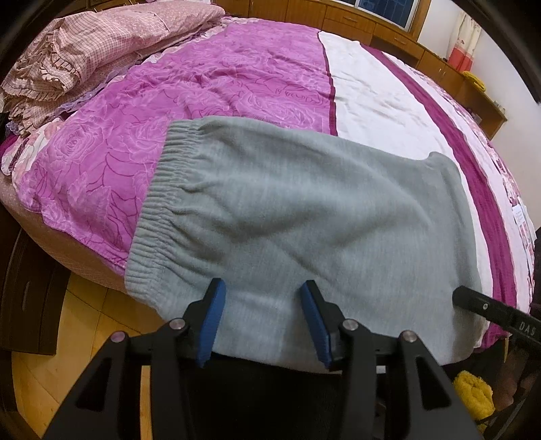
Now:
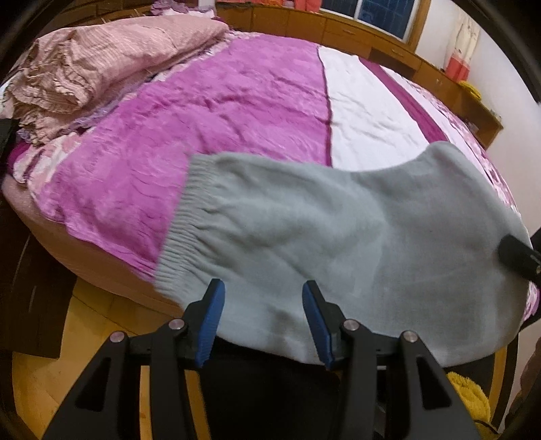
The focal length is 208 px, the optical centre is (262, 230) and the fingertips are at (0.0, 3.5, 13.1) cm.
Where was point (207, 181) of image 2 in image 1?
[188, 152]
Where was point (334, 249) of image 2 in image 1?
[348, 237]
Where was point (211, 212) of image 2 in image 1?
[191, 191]
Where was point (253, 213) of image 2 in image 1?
[246, 192]
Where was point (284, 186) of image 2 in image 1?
[287, 158]
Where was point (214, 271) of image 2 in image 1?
[197, 267]
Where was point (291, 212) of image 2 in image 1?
[295, 191]
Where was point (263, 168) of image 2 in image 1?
[261, 135]
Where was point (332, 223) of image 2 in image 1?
[349, 206]
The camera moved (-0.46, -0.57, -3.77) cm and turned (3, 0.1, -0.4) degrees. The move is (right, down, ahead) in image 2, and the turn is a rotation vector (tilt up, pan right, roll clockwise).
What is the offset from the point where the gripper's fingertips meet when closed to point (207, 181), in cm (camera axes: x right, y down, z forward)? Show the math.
In image 1: (188, 152)
Lens distortion: too large to triangulate
Estimated depth ≈ 16.5 cm
Right of the camera ≈ -4.5 cm
Down from the camera ≈ -4.1 cm
Offset = (right, down, depth) − fingertips = (-4.5, -4.1, 16.5) − (0.0, 3.5, 13.1) = (-4.5, -7.6, 3.4) cm
Is that point where the fingertips would close? no
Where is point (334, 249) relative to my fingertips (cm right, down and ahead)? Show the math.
In image 1: (348, 237)
Lens distortion: small
Without the rotation = (348, 237) rotated by (-3, -0.1, 0.4) degrees = (348, 249)
Shift in x = 348 − 334 = 14 px
Pixels from centre = 348 − 262 = 86 px
Depth = (focal length × move right − pixels from centre × move ahead) ÷ shift = (208 × (-0.46) − 86 × (-3.77)) ÷ 14 = (-95.68 − (-324.22)) ÷ 14 = 228.54 ÷ 14 = 16.3 cm
Right of the camera ≈ 5.9 cm
Down from the camera ≈ 1.6 cm
Offset = (right, down, depth) − fingertips = (5.9, 1.6, 16.3) − (0.0, 3.5, 13.1) = (5.9, -1.9, 3.2) cm
Is that point where the fingertips would close? no
